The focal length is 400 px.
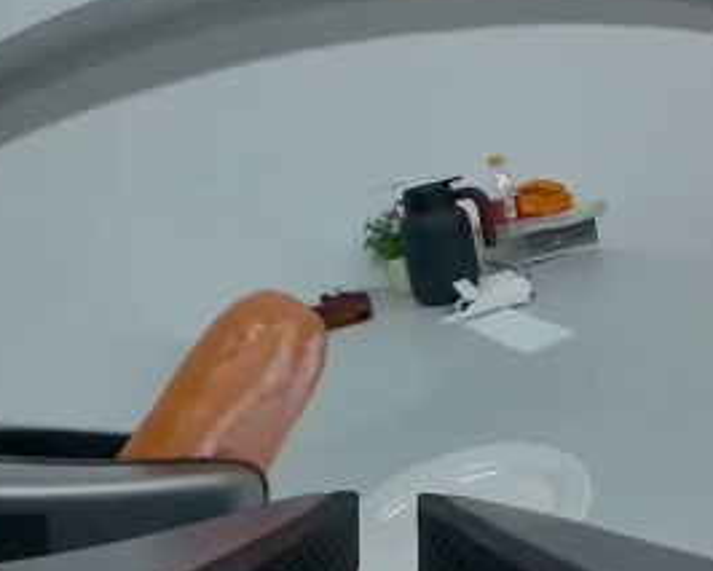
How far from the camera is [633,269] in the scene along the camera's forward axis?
2.000 feet

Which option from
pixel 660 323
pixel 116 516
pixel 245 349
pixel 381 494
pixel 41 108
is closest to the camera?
pixel 116 516

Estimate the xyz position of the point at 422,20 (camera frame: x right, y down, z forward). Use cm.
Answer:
(14.0, -60.1, 81.2)

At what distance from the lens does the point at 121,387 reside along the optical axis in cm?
86.9

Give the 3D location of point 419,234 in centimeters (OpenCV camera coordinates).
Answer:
(10.8, -8.8, 68.6)

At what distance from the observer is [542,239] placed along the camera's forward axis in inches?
31.32

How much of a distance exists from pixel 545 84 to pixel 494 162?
15.35 inches

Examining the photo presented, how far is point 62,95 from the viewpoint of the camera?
73.7cm

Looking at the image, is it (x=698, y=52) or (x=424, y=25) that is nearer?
(x=424, y=25)

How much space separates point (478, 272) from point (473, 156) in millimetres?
332

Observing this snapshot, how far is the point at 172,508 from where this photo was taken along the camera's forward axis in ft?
0.291

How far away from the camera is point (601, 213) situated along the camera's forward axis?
79.1cm

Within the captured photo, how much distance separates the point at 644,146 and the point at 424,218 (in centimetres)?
78.3

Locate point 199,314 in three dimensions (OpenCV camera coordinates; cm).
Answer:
(-34.3, 6.4, 86.4)

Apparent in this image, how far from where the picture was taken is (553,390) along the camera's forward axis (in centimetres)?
36.3

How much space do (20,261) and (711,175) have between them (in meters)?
1.921

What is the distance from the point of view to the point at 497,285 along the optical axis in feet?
2.006

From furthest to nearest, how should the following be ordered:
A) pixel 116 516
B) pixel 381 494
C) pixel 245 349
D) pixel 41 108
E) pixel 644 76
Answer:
1. pixel 644 76
2. pixel 41 108
3. pixel 381 494
4. pixel 245 349
5. pixel 116 516

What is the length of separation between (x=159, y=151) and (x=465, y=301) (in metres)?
0.681

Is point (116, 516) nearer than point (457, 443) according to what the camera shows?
Yes

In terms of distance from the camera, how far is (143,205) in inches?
31.72

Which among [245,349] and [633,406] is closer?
[245,349]

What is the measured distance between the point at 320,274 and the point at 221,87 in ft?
1.483
